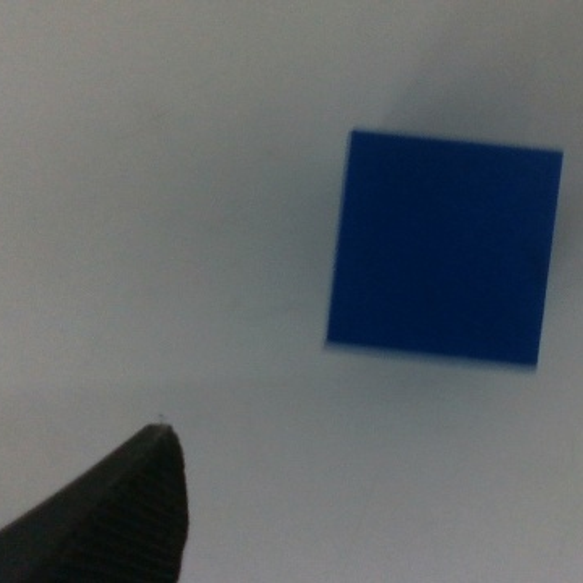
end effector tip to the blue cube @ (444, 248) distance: 2.5 in
